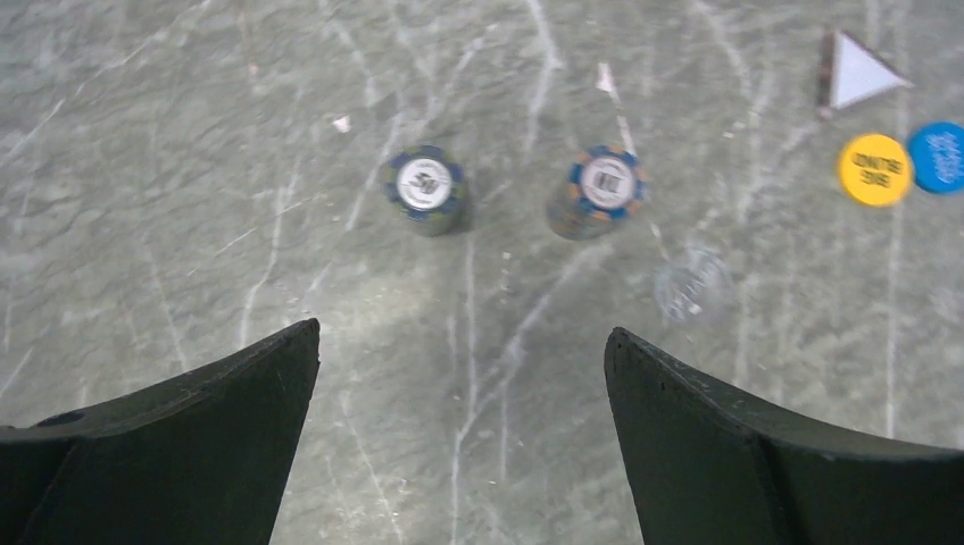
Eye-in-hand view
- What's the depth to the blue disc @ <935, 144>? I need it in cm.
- 33.6 cm
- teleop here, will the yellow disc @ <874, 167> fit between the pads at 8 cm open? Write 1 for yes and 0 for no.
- 1
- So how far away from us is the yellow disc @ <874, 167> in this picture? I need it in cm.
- 33.2 cm
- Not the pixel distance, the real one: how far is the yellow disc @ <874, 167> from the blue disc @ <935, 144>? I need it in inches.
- 1.9 in
